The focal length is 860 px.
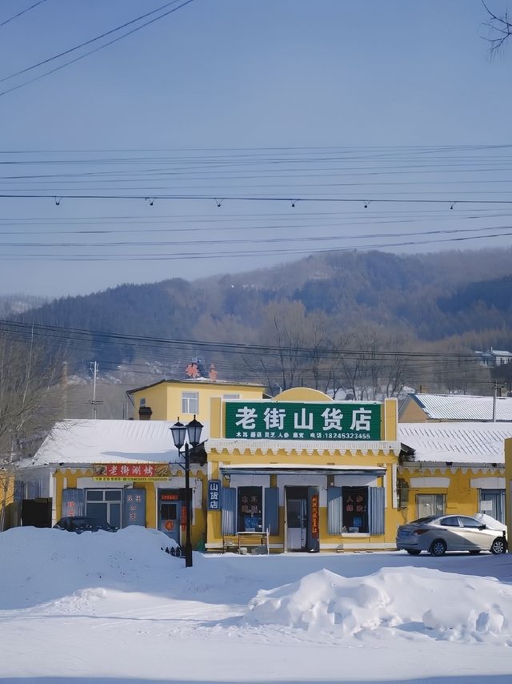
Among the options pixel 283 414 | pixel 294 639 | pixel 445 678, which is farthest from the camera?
pixel 283 414

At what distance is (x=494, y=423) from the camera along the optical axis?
144 feet

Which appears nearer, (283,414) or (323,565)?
(323,565)

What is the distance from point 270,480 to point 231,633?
2223cm

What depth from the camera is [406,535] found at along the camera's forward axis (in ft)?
102

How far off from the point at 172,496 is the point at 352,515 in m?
7.55

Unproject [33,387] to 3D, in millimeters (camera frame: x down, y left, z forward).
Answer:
(2317, 11421, 44312)

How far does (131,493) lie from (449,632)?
990 inches

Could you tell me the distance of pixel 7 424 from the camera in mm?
39312

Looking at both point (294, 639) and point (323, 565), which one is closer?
point (294, 639)

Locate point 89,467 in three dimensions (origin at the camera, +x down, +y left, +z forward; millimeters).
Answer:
(5196, 6922, 35875)

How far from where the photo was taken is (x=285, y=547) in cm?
3494

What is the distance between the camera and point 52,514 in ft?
119

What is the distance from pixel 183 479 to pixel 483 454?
13087 millimetres

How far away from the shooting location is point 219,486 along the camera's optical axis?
3525 cm

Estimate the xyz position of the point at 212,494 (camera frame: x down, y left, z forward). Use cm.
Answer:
(619, 177, 3512)

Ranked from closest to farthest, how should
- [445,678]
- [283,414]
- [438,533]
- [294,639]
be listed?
[445,678]
[294,639]
[438,533]
[283,414]

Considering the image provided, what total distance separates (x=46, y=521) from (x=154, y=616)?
23.3 m

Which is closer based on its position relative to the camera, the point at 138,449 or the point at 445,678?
the point at 445,678

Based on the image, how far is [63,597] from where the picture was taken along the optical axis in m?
17.2

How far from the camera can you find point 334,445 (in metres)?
35.8

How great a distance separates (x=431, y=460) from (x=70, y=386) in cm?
2785

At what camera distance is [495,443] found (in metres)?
39.6
